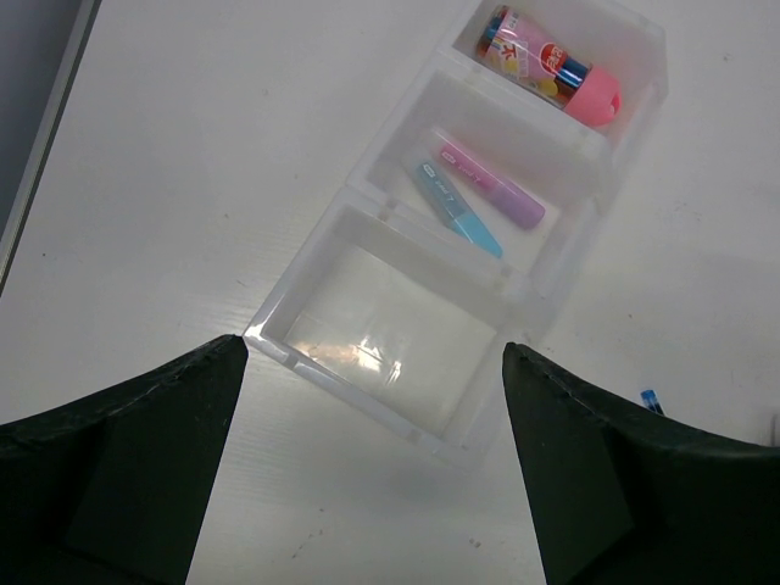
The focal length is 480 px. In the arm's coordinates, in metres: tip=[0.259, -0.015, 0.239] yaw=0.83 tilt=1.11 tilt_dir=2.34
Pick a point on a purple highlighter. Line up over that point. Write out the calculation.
Purple highlighter: pixel (507, 198)
Where the gripper would land: (351, 382)
Gap right in the picture ≈ 0.122 m
Gap up in the picture ≈ 0.147 m
Picture right, in the arm's axes = (cos(yaw), sin(yaw)) = (cos(0.83), sin(0.83)) = (0.675, 0.738)
Picture up, in the arm's axes = (-sin(yaw), cos(yaw)) = (-0.738, 0.675)
Move = gap right * picture right + gap up * picture up = 0.122 * (0.675, 0.738) + 0.147 * (-0.738, 0.675) = (-0.026, 0.189) m
New position = tip + move = (0.259, -0.015) + (-0.026, 0.189) = (0.233, 0.174) m
Distance to move = sqrt((-0.026)^2 + 0.189^2) = 0.191 m
Lined up to begin with (within 0.02 m)? 0.191 >= 0.02, so no
